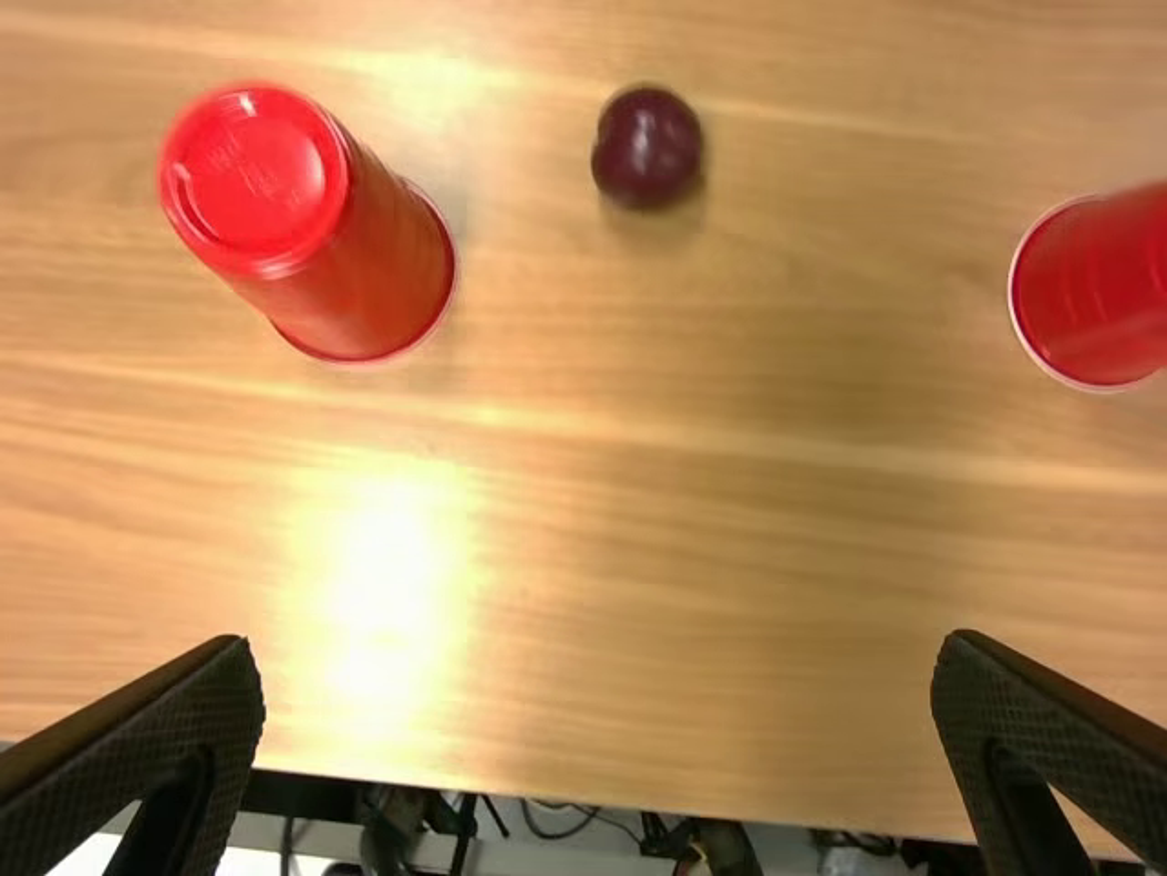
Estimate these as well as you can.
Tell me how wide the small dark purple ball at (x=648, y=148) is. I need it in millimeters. 49
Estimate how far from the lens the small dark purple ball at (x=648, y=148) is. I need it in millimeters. 303
